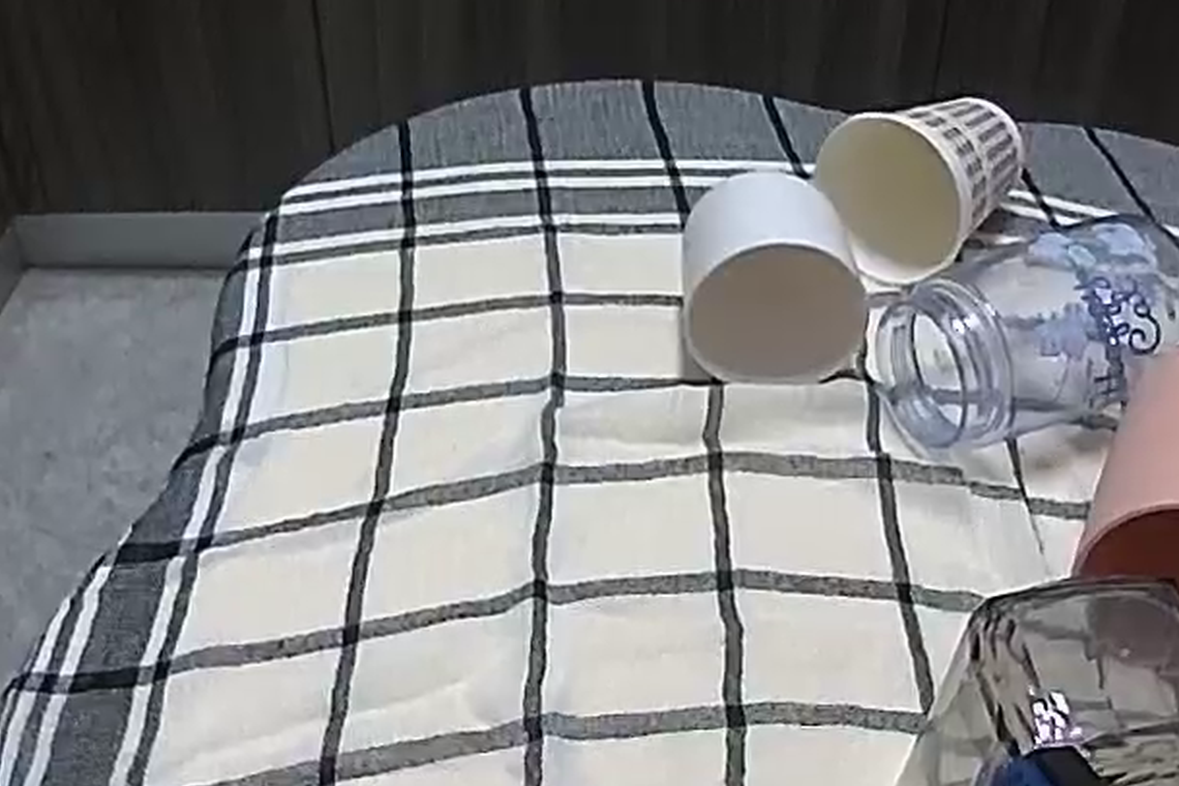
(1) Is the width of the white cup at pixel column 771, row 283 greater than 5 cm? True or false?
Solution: true
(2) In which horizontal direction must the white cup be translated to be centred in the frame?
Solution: left
